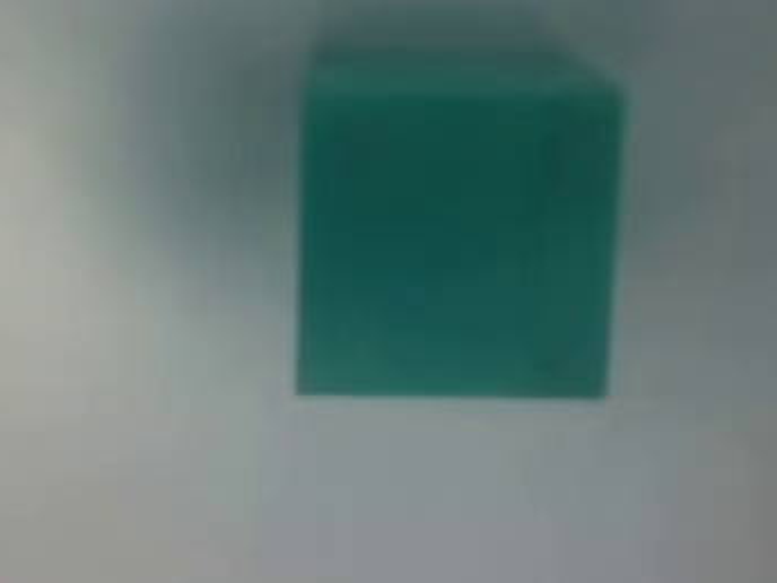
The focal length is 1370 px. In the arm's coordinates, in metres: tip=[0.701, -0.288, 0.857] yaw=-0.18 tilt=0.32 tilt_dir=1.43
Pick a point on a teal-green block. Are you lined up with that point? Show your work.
Teal-green block: pixel (459, 224)
Spot straight below the gripper: (359, 254)
Offset right in the image ≈ 0.012 m
Offset up in the image ≈ 0.010 m
Image right, in the arm's axes = (cos(yaw), sin(yaw)) = (cos(-0.18), sin(-0.18)) = (0.984, -0.179)
Image up, in the arm's axes = (-sin(yaw), cos(yaw)) = (0.179, 0.984)
Move = offset right · image right + offset up · image up = 0.012 · (0.984, -0.179) + 0.010 · (0.179, 0.984) = (0.014, 0.008) m
New position = tip + move = (0.701, -0.288) + (0.014, 0.008) = (0.715, -0.280) m
Distance to move = √(0.014² + 0.008²) = 0.016 m
Lined up (within 0.02 m)? 0.016 < 0.02, so yes
